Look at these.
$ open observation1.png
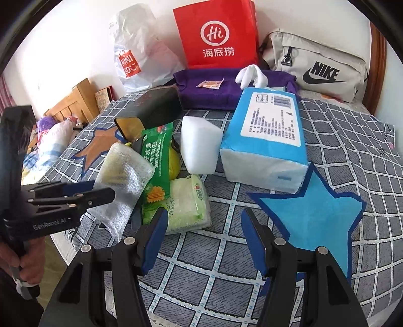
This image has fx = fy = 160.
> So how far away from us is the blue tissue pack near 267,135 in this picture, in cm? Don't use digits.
fourteen centimetres
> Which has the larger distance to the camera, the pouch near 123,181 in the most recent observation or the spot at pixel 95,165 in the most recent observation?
the spot at pixel 95,165 in the most recent observation
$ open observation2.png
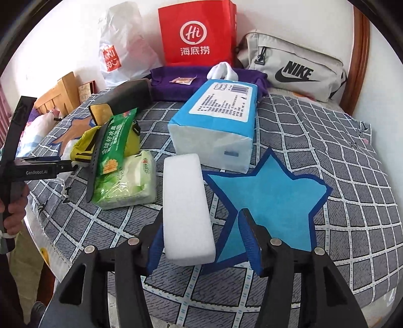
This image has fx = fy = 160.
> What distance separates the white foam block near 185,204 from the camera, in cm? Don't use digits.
ten centimetres
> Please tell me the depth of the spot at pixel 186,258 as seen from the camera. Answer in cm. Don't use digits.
eight centimetres
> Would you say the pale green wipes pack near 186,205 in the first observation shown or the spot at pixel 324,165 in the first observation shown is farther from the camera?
the spot at pixel 324,165 in the first observation shown
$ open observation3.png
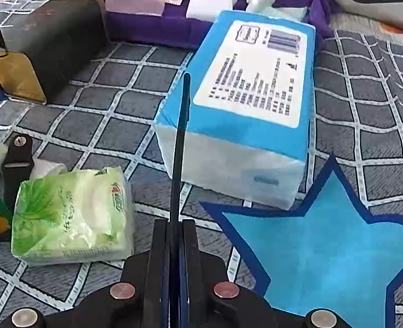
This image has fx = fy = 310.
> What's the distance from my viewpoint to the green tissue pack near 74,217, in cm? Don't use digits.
seventeen centimetres
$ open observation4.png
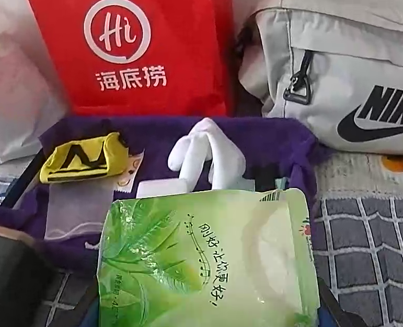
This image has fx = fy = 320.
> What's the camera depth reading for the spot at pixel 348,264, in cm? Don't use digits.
twenty-six centimetres
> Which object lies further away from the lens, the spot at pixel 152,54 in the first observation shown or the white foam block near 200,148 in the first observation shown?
the spot at pixel 152,54 in the first observation shown
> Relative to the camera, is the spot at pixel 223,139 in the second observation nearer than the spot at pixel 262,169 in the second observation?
yes
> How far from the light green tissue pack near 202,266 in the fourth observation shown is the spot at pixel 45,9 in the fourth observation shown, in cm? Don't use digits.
thirty-eight centimetres
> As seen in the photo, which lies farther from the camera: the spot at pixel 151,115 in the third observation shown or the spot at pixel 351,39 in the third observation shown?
the spot at pixel 351,39 in the third observation shown
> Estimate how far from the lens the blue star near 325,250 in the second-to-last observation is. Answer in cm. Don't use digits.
eighteen centimetres
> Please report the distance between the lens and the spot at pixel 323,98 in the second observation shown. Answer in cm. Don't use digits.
thirty-four centimetres
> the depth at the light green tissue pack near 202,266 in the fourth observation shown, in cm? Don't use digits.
ten centimetres
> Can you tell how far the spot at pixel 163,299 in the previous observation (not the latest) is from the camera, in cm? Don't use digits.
eight centimetres
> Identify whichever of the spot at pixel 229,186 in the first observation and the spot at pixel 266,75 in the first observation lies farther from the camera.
the spot at pixel 266,75 in the first observation
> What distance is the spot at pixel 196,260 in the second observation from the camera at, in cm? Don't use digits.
nine centimetres
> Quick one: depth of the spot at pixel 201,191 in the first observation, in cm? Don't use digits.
fifteen centimetres
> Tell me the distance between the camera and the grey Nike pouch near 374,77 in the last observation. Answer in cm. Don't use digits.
thirty centimetres
